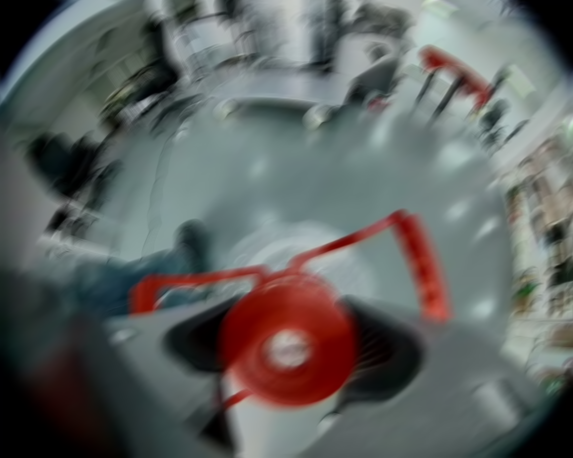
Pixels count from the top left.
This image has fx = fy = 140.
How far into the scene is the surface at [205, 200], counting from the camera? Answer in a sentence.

The surface at [205, 200] sits 69.5 centimeters from the camera.

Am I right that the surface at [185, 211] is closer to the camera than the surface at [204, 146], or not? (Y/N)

Y

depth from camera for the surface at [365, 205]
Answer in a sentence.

The distance between the camera and the surface at [365, 205] comes out to 62.0 centimeters.

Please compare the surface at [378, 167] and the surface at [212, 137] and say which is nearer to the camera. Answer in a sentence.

Of the two, the surface at [378, 167] and the surface at [212, 137], the one nearest the camera is the surface at [378, 167].

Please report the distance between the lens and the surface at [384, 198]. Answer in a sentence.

The distance between the camera and the surface at [384, 198] comes out to 62.6 centimeters.

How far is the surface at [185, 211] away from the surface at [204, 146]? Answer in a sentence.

Taking depth into account, the surface at [185, 211] and the surface at [204, 146] are 52.4 centimeters apart.

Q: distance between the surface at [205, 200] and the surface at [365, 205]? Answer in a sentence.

The surface at [205, 200] and the surface at [365, 205] are 82.2 centimeters apart.

